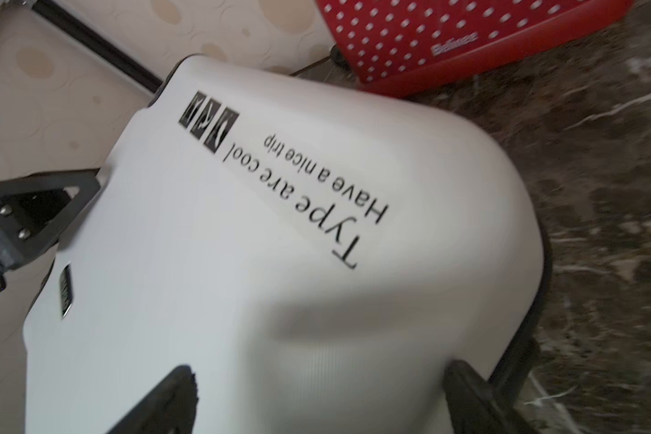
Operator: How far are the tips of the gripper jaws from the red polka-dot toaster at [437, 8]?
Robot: 12.7 in
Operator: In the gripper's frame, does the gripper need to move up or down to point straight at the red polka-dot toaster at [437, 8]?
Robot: up
